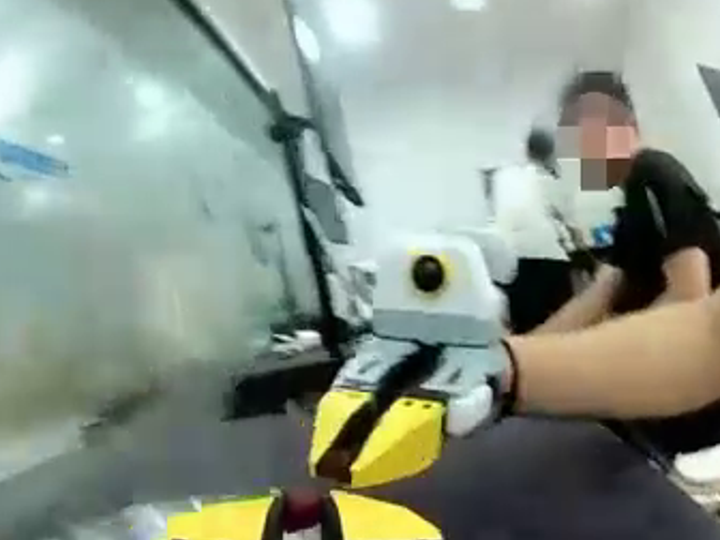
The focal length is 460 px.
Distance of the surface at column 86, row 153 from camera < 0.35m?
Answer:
No.
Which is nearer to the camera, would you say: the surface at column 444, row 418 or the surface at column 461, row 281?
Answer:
The surface at column 444, row 418.
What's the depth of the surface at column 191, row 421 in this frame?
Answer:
1.011m.
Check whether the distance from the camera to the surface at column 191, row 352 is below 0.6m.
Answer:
No.
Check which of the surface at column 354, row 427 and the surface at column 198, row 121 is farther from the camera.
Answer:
The surface at column 198, row 121.
